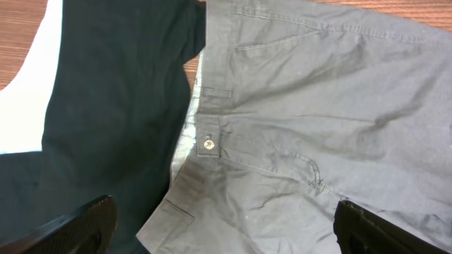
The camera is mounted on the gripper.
Give the lateral move that would center the gripper on the button. (in m) A rough figure will do. Tell me briefly.
=> Probably 0.03 meters left.
Is the grey cloth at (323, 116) positioned to the left or right of the gripper in this frame? Tell me briefly.
=> Going by the photo, right.
Project the fingertip-to-button vector onto the approach axis: how long is it? (in m) A rough figure will do. Tell me briefly.
=> Estimated 0.25 meters.
How much more must the gripper move forward for its fingers to be level with the grey cloth? (in m) A rough figure will do. Tell me briefly.
=> That'd be 0.28 meters.
